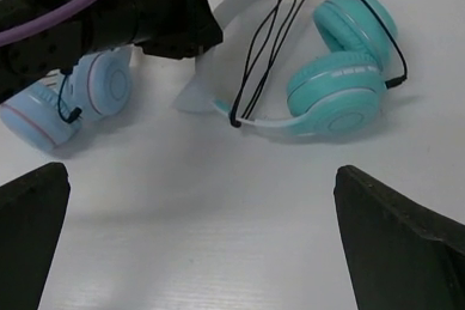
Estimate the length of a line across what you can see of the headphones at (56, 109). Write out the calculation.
Actual span ≈ 13.6 cm
Edge pixels: (15, 133), (128, 68)
Span in pixels = √((128 - 15)² + (133 - 68)²) = 130 px
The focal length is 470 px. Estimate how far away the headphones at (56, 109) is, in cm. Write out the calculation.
Depth = focal length · actual span / span in pixels = 470 · 13.6 / 130 = 49.2 cm
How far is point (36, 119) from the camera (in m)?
0.48
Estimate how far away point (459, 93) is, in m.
0.45
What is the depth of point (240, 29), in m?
0.55
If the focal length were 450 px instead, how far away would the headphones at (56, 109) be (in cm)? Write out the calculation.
Depth = focal length · actual span / span in pixels = 450 · 13.6 / 130 = 47.1 cm
